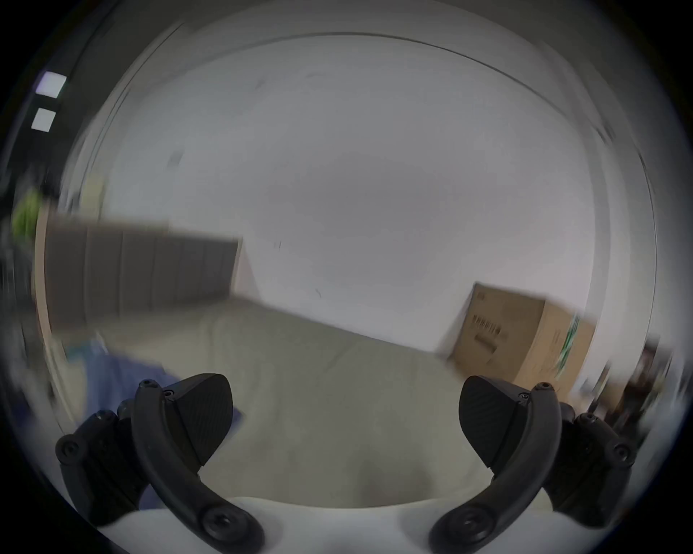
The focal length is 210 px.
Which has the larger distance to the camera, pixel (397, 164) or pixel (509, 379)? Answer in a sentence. Pixel (397, 164) is more distant.
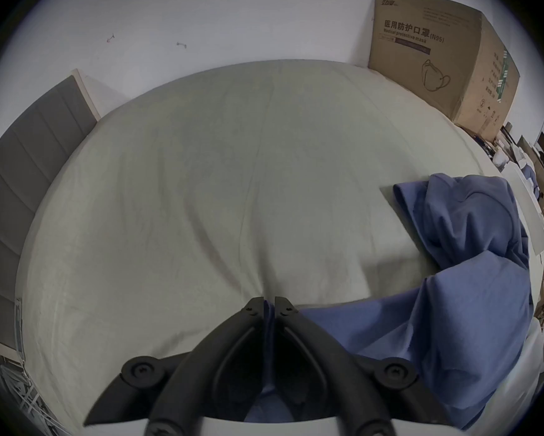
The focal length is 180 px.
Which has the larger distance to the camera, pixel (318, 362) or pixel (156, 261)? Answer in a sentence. Pixel (156, 261) is more distant.
